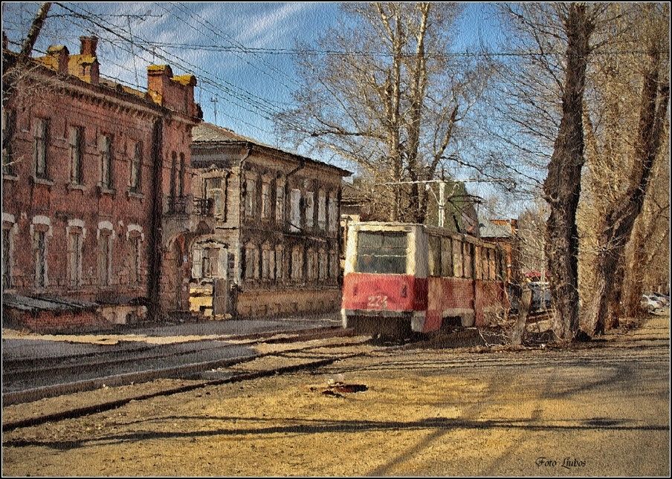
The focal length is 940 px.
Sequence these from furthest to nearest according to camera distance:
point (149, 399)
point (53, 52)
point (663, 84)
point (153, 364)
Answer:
1. point (53, 52)
2. point (663, 84)
3. point (153, 364)
4. point (149, 399)

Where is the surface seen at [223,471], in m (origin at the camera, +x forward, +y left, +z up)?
(7.80, 0.94, -1.93)

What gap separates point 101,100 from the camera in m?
29.8

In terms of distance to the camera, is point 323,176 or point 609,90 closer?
point 609,90

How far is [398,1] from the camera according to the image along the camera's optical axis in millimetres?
33875

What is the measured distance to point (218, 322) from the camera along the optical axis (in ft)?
112

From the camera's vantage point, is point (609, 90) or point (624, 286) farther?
point (624, 286)

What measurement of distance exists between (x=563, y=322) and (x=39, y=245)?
14.9 metres

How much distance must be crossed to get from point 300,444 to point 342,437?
0.60 meters

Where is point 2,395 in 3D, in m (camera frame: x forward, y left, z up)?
(12.59, 4.47, -2.09)

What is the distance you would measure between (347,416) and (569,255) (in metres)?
12.2

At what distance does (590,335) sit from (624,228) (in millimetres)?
2920

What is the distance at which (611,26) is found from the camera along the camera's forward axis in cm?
2205

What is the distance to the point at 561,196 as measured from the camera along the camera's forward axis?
70.6 feet

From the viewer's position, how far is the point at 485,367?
54.9ft

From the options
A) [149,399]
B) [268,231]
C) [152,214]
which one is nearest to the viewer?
[149,399]

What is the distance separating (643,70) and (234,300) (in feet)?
65.0

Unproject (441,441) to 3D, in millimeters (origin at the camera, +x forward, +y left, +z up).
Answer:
(9328, -1052, -2008)

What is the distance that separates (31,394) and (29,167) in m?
15.3

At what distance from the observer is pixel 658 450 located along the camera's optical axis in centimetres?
889

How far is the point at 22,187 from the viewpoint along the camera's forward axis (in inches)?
1041

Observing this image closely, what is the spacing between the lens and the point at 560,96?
71.0 ft

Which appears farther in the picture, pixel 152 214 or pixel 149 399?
pixel 152 214
